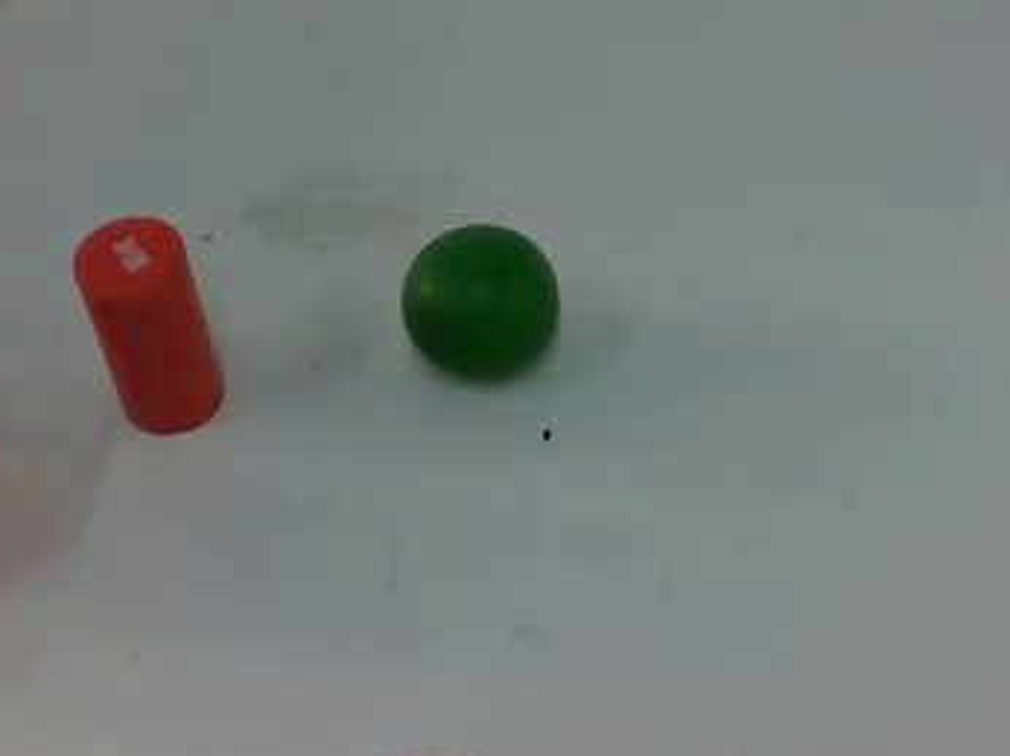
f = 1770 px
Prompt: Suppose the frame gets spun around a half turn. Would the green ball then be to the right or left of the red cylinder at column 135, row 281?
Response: left

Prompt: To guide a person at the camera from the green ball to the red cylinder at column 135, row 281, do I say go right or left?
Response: left

